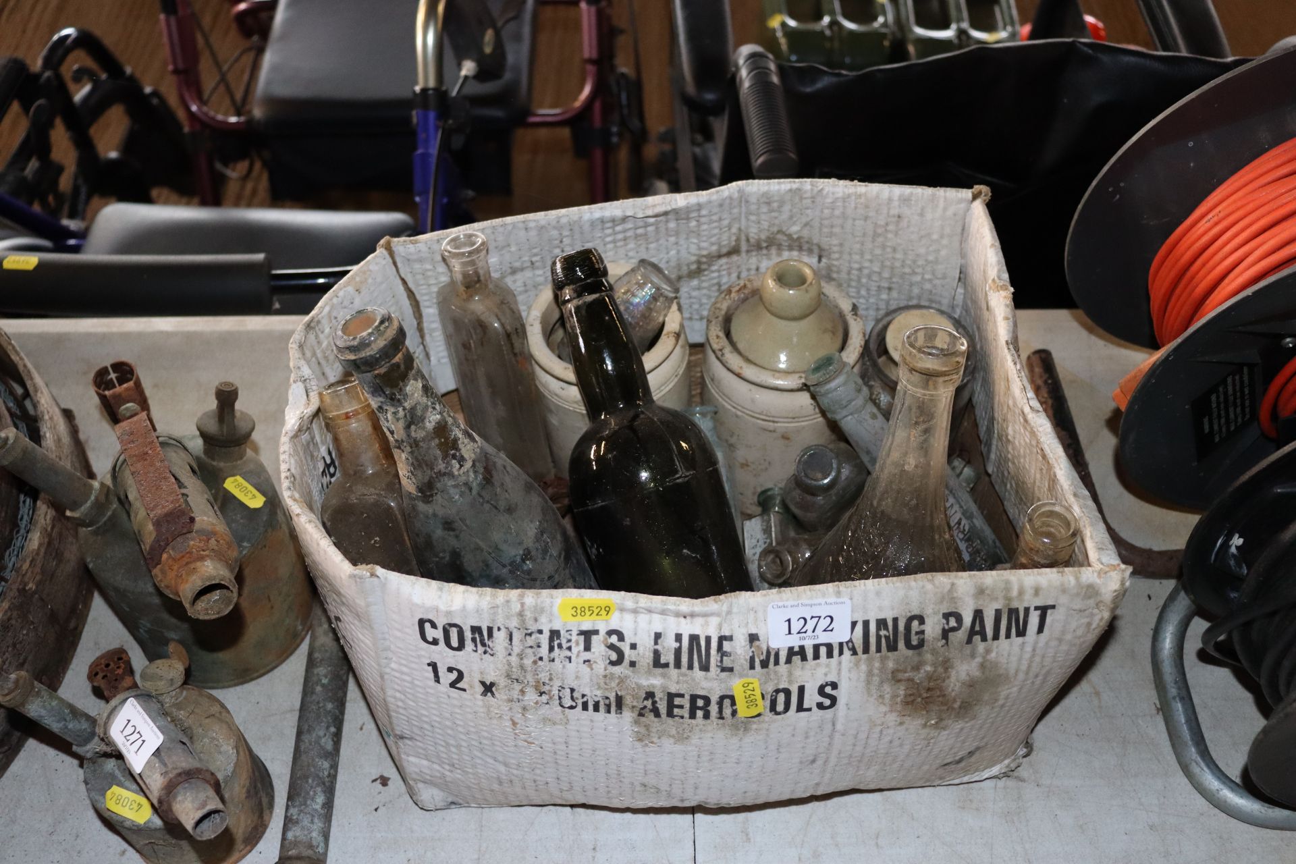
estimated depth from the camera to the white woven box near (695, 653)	686 millimeters
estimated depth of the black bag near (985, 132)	1073 millimeters
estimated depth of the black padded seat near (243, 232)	1208 millimeters
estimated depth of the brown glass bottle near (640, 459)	759 millimeters
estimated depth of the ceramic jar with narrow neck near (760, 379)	823 millimeters
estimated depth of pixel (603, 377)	768 millimeters
